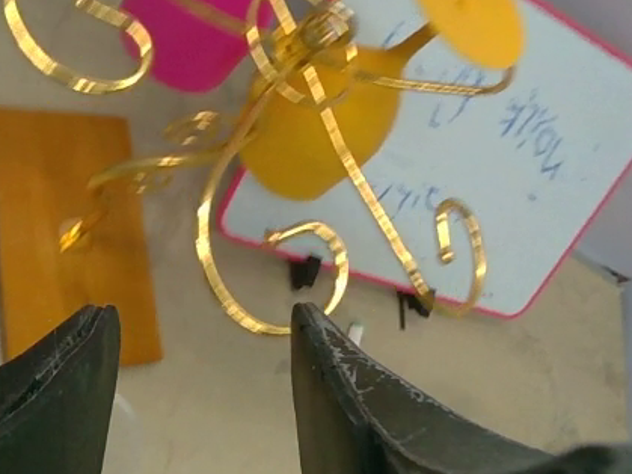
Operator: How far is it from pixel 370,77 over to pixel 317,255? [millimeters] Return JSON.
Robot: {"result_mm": 291}
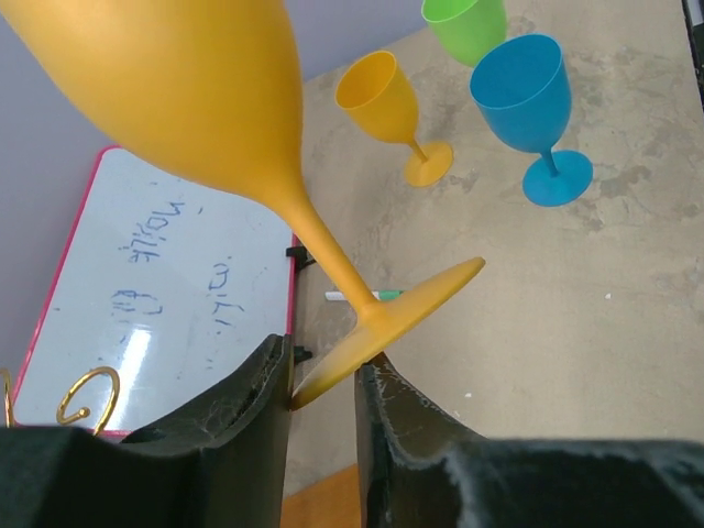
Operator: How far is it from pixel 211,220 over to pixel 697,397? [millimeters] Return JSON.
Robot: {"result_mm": 594}
